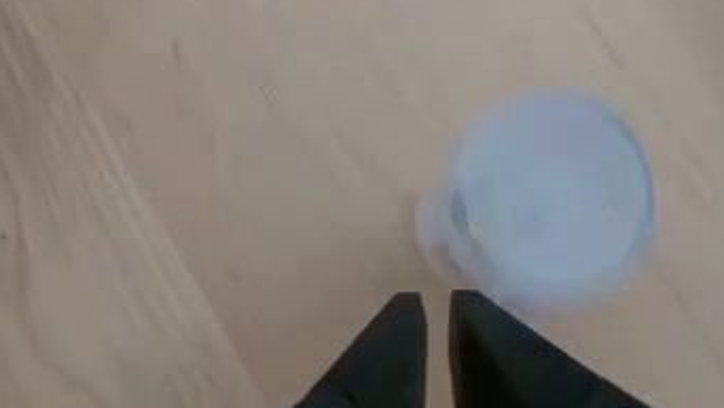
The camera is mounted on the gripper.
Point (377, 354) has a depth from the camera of 8.0 cm.
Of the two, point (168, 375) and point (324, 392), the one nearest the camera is point (324, 392).
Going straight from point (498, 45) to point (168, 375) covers 11.3 cm.
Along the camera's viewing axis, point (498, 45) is 16.8 cm out.
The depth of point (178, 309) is 16.3 cm.
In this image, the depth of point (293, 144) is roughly 16.7 cm.
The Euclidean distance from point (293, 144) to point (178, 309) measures 4.8 cm.
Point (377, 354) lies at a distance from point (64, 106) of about 12.6 cm.
